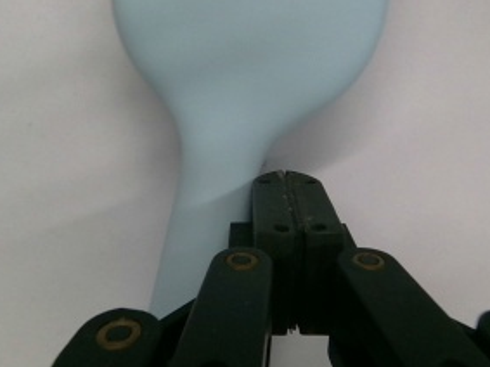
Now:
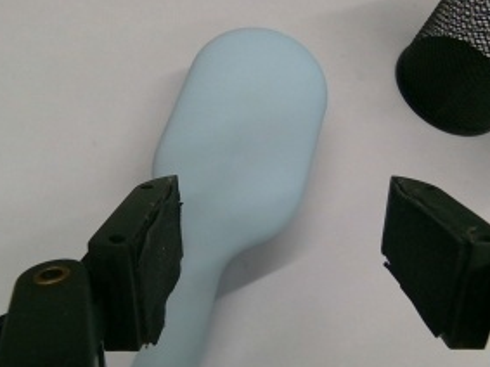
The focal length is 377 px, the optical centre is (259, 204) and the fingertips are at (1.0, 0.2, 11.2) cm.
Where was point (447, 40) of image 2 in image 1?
out of view
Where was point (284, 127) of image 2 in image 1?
out of view
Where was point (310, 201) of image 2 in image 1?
[382, 70]
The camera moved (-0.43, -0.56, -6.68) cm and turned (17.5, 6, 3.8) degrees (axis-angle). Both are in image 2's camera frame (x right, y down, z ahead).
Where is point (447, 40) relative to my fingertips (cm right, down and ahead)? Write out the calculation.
In image 1: out of view, so can't triangulate
Depth ≈ 21.3 cm
Right of the camera ≈ 10.7 cm
Down from the camera ≈ -9.4 cm
Offset = (right, down, depth) - fingertips = (10.7, -9.4, 21.3) - (1.0, 0.2, 11.2) = (9.7, -9.6, 10.1) cm
Between the fingers? no
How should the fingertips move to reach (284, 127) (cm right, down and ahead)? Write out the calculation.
In image 1: out of view, so can't triangulate
Depth ≈ 18.2 cm
Right of the camera = (x - centre x) × depth / focal length = (284 - 259) × 18.2 / 377 = 1.2 cm
Down from the camera = (y - centre y) × depth / focal length = (127 - 204) × 18.2 / 377 = -3.7 cm
Offset = (right, down, depth) - fingertips = (1.2, -3.7, 18.2) - (1.0, 0.2, 11.2) = (0.2, -3.9, 7.0) cm
Between the fingers? no
